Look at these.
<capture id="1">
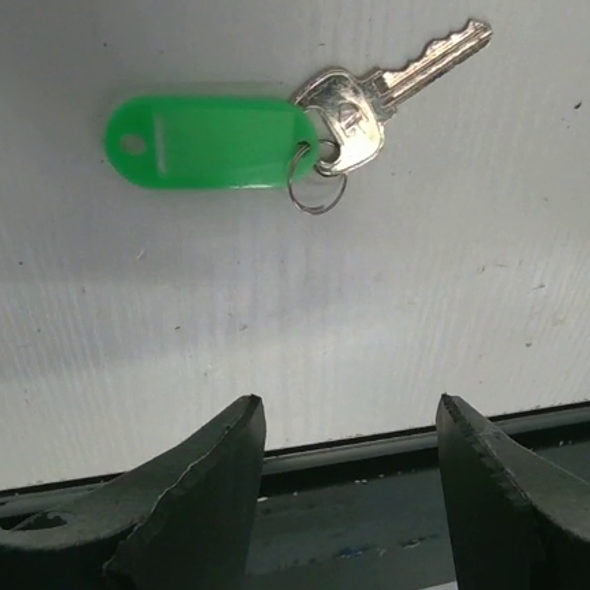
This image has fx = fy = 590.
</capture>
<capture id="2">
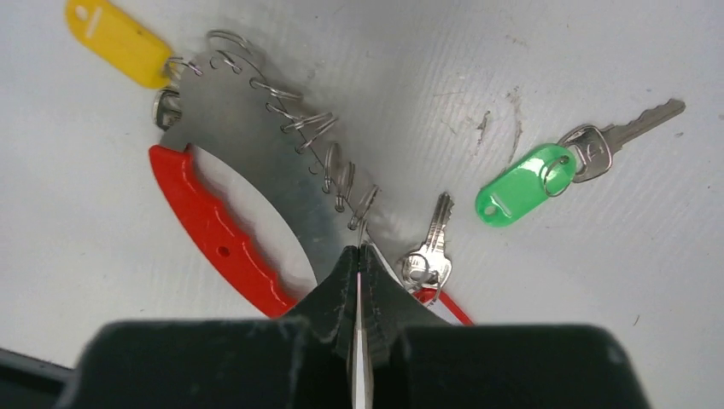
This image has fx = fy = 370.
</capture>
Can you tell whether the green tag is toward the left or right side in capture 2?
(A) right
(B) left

A

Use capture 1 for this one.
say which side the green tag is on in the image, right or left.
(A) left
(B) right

A

